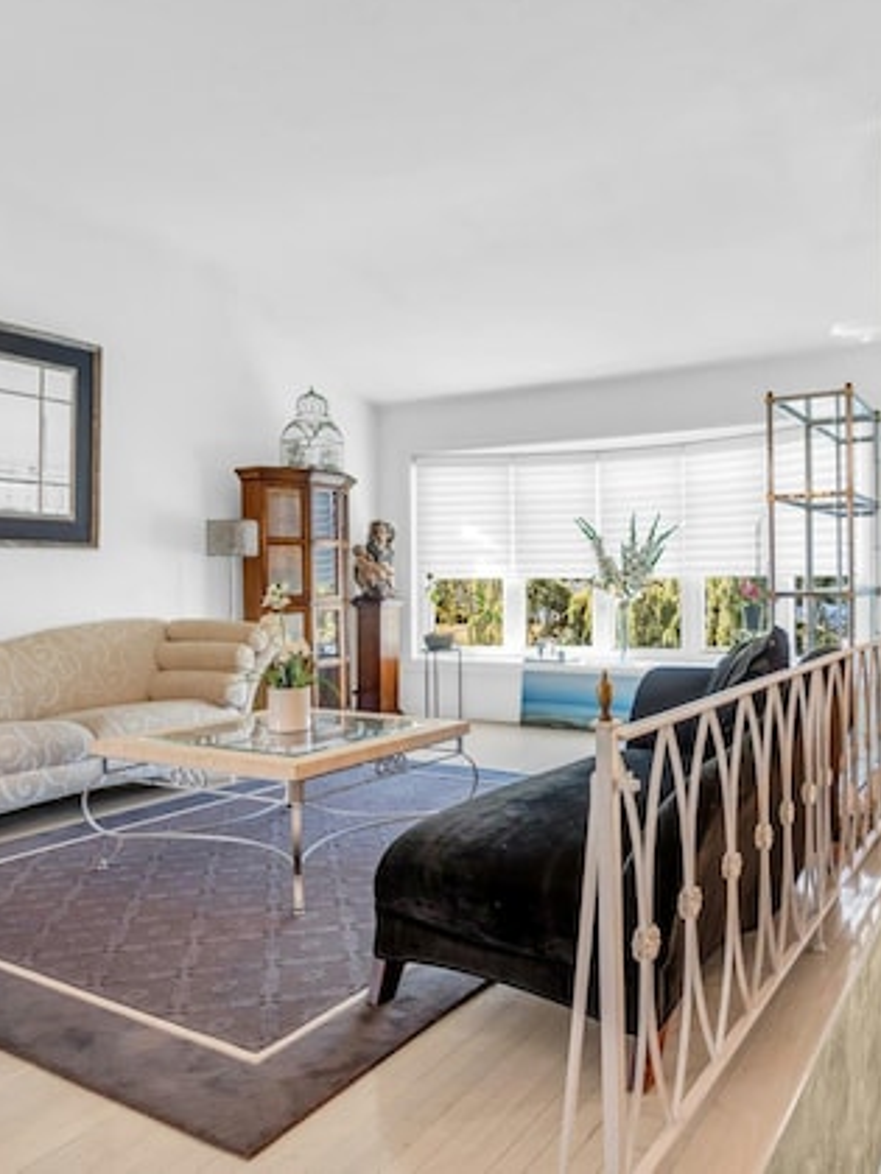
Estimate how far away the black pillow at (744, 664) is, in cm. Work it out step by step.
Edge pixels: (712, 673), (790, 645)
True size ~ 24.8 cm
Size in the image = sqrt((790 - 712)**2 + (673 - 645)**2) = 83 px
Focal length ~ 920 px
Distance = focal length * true size / size in the image = 920 * 24.8 / 83 = 274.9 cm
